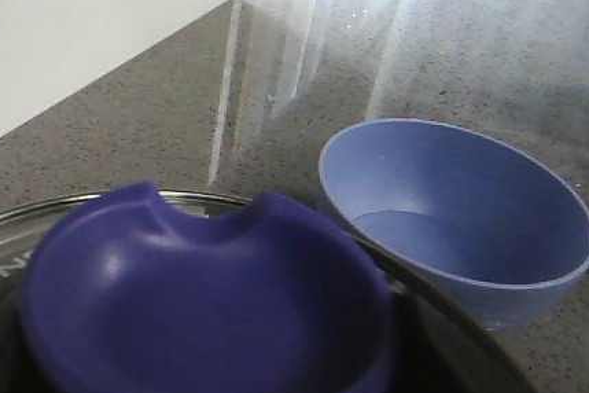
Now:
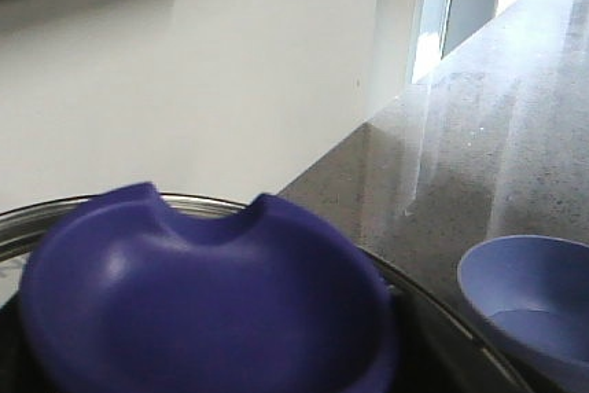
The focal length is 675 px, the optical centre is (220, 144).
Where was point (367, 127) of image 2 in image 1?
[236, 1]
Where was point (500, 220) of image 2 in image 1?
[376, 110]
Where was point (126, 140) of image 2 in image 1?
out of view
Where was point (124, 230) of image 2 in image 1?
moved
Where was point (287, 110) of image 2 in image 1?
out of view
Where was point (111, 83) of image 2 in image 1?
out of view
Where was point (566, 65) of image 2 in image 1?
out of view
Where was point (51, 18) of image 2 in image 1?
out of view
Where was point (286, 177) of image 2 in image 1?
[128, 50]
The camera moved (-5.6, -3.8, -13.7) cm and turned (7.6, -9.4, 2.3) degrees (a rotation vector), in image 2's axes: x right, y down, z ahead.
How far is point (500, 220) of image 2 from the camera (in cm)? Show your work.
In image 1: (376, 110)
Lens distortion: small
Corrected for the turn = (376, 110) rotated by (-7.6, 9.4, -2.3) degrees = (499, 192)
Parallax in y = 192 − 220 = -28 px
Pixels from centre = 192 − 144 = 48 px
Depth = (focal length × move down − pixels from centre × move ahead) / parallax = (675 × (-3.8) − 48 × (-13.7)) / (-28) = (-2565 − (-657.6)) / (-28) = -1907.4 / (-28) = 68.1 cm
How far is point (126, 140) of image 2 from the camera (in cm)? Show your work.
In image 1: out of view, so can't triangulate
Estimated depth ≈ 49.2 cm
